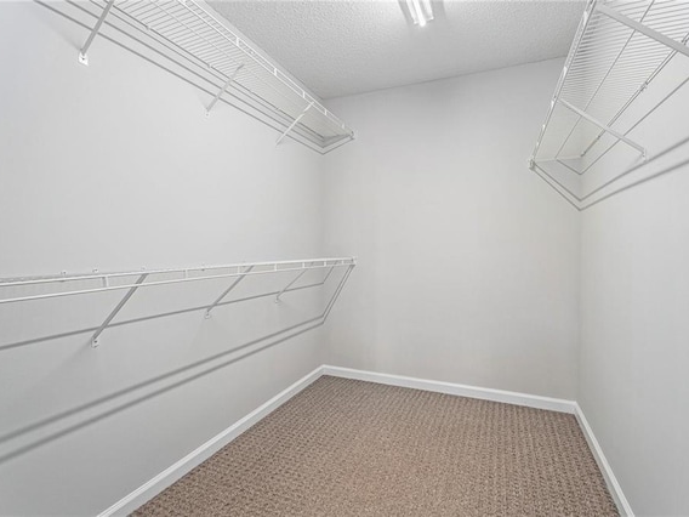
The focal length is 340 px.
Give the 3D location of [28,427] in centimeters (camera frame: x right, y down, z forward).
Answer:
(-102, 55, 113)

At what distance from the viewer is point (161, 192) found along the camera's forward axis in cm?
159

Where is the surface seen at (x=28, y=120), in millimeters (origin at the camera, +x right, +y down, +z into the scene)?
(-1030, -449, 1141)

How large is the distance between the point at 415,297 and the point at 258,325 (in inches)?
48.6

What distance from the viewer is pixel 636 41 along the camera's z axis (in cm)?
111

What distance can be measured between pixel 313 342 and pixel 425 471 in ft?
4.56

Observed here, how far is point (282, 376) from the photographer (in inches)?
96.6

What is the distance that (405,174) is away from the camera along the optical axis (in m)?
2.73

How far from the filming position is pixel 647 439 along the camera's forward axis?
1168 millimetres

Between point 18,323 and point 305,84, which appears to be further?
point 305,84

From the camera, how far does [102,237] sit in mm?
1347

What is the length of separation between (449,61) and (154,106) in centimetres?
189

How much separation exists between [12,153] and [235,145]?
41.3 inches

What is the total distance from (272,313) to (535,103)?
7.62ft

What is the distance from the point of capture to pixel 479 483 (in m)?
1.61

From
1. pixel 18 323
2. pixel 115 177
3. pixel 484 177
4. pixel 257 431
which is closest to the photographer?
pixel 18 323

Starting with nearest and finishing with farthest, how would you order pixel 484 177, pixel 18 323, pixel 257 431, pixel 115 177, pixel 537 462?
pixel 18 323 → pixel 115 177 → pixel 537 462 → pixel 257 431 → pixel 484 177

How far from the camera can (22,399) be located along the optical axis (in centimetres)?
112

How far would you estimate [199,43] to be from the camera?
5.27ft

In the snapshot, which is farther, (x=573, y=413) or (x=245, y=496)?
(x=573, y=413)

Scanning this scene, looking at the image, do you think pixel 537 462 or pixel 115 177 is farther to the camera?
pixel 537 462

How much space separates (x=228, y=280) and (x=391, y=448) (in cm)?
131

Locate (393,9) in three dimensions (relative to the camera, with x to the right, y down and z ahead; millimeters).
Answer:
(267, -1341, 1829)
